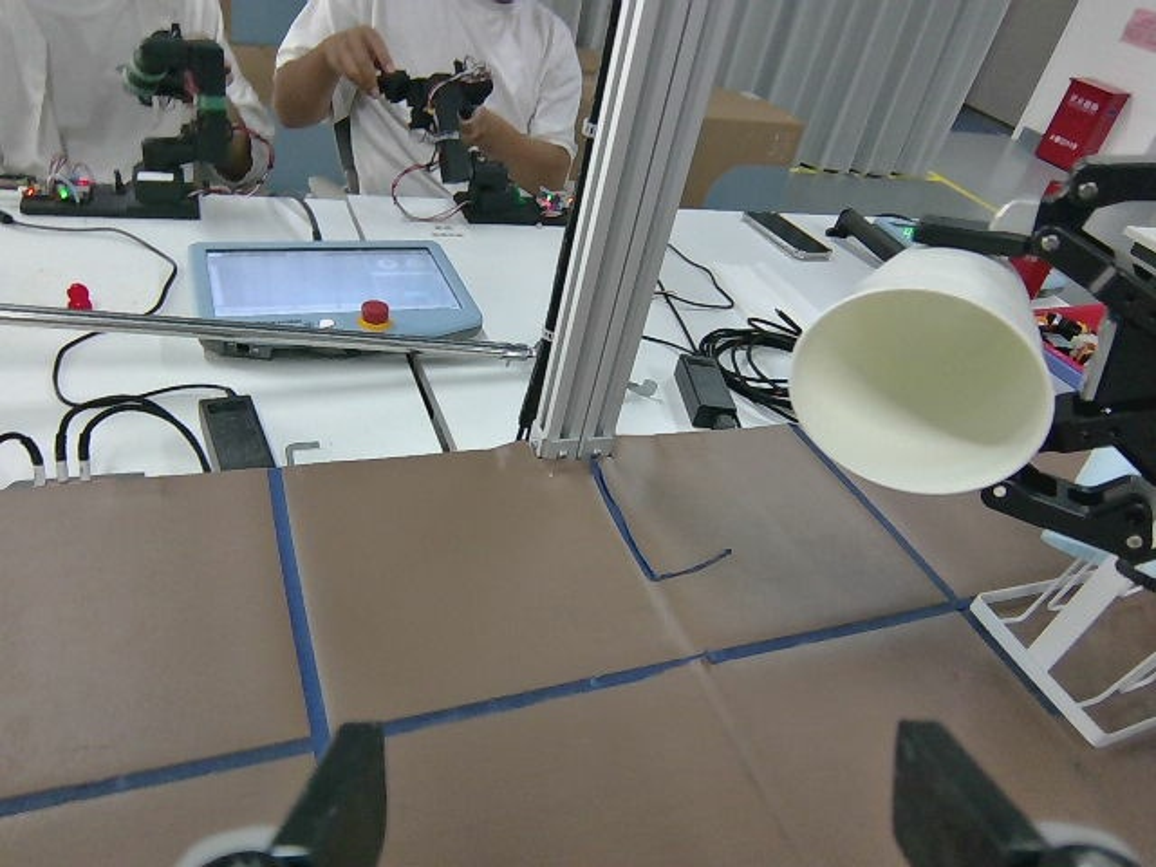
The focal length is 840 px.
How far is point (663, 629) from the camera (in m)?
0.578
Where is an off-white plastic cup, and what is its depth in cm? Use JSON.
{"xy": [922, 383], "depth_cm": 33.7}
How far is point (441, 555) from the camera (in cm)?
59.0
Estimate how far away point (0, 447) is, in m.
0.635
